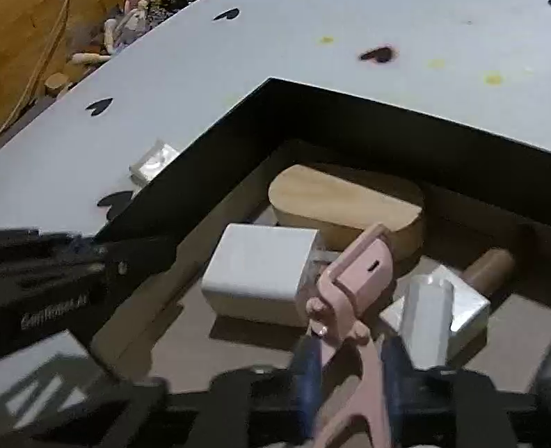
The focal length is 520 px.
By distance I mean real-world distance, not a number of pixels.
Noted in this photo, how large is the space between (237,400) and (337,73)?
0.356 metres

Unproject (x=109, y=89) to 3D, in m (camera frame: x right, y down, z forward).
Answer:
(-0.172, -0.135, 0.499)

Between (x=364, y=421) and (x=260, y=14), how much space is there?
443 millimetres

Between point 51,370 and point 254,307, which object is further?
point 51,370

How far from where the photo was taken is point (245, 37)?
0.493 meters

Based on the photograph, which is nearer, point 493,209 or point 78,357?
point 493,209

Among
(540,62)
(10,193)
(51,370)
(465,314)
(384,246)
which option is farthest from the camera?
(10,193)

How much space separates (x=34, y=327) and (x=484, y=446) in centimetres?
15.6

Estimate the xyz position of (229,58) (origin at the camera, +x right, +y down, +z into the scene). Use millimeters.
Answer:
(-47, -155, 471)

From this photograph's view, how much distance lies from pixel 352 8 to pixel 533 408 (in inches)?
18.49

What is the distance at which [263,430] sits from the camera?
9.0 cm

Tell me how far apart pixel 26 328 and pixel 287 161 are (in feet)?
0.635

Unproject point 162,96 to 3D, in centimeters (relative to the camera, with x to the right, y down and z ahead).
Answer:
(-10.5, -11.4, 45.3)

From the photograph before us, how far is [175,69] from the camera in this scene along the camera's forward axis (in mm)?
484

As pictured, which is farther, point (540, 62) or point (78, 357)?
point (540, 62)

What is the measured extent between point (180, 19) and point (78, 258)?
450 millimetres

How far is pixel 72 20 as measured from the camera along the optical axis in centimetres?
105.8

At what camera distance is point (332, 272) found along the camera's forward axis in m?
0.217

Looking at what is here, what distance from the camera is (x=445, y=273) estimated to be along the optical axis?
224mm

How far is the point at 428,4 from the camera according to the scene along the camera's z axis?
17.66 inches

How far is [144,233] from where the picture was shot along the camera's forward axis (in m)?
0.259

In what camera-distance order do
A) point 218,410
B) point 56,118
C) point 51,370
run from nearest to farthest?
point 218,410, point 51,370, point 56,118

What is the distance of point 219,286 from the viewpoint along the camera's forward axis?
0.810 ft
